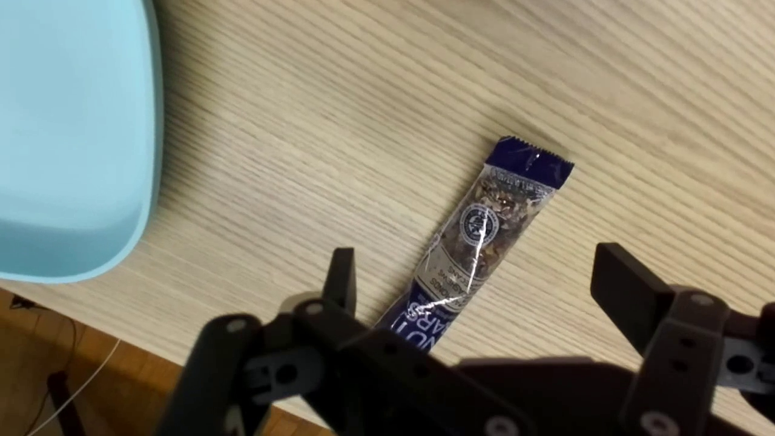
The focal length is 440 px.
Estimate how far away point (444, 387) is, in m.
0.08
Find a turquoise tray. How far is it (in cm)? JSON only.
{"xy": [82, 114], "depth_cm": 21.6}
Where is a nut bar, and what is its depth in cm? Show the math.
Pixel: (525, 173)
Endpoints: (444, 224), (499, 262)
Apparent span = √((499 − 444)² + (262 − 224)²) = 67 px
True span ≈ 3.3 cm
Distance from the camera = focal length × true span / apparent span = 440 × 3.3 / 67 = 21.7 cm
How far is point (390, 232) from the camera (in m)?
0.24
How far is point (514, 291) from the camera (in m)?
0.25
